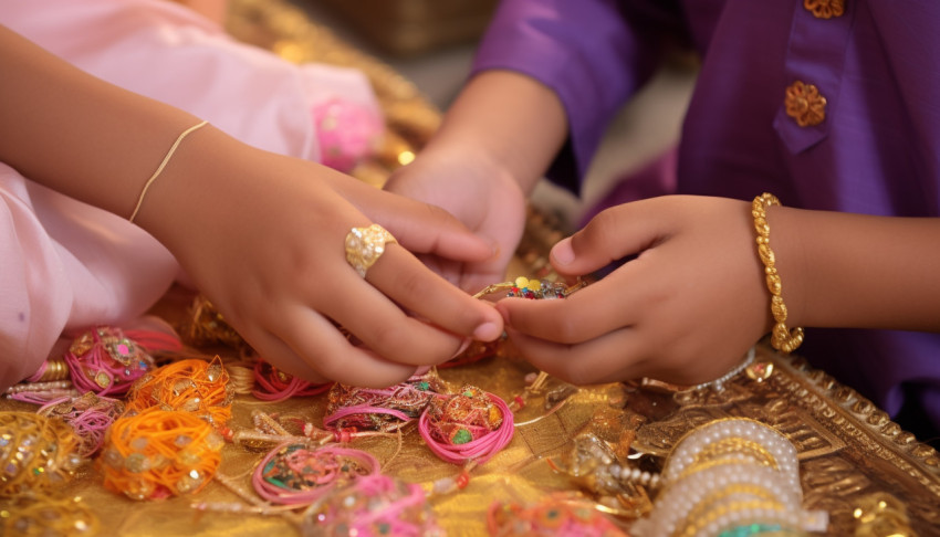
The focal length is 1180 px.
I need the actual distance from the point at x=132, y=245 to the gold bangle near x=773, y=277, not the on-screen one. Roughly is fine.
Around 24cm
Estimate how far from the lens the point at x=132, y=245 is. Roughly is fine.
Around 45cm
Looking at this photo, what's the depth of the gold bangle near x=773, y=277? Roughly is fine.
Around 40cm
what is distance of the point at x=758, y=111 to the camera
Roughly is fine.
Around 49cm
